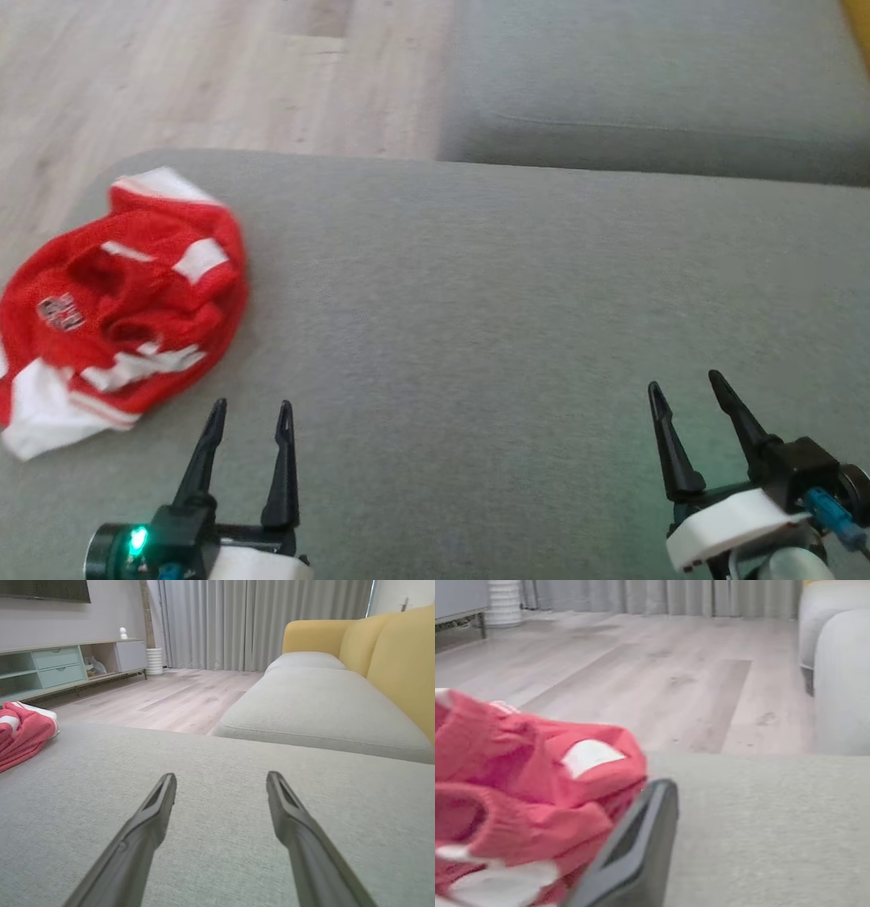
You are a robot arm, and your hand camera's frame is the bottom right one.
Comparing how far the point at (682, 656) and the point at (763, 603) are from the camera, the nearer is the point at (682, 656).
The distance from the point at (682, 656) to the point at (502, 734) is 2.32 m.
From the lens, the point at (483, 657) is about 2.60 m away.
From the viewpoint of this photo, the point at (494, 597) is 3.26 m away.
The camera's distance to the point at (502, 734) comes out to 0.25 m.
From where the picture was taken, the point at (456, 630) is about 3.27 m away.
